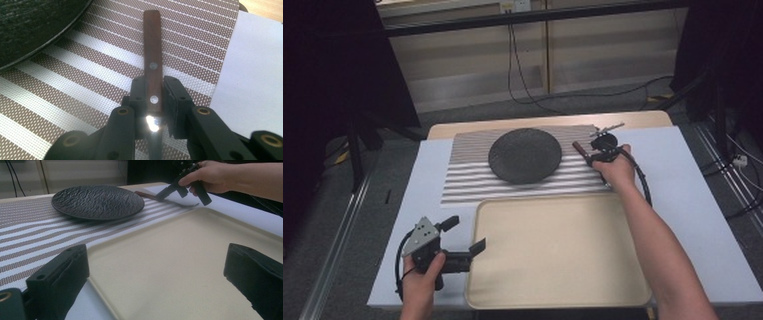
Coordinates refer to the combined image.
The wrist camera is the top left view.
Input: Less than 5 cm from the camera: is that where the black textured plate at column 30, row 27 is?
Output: no
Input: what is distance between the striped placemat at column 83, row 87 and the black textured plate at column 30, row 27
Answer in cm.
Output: Approximately 7.5 cm.
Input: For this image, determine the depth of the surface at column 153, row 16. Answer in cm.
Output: The depth is 10.9 cm.
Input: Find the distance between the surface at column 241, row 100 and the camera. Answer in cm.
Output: The camera is 10.8 cm from the surface at column 241, row 100.
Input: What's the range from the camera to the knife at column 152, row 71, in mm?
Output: Approximately 93 mm.
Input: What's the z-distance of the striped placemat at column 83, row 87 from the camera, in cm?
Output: 11.5 cm.
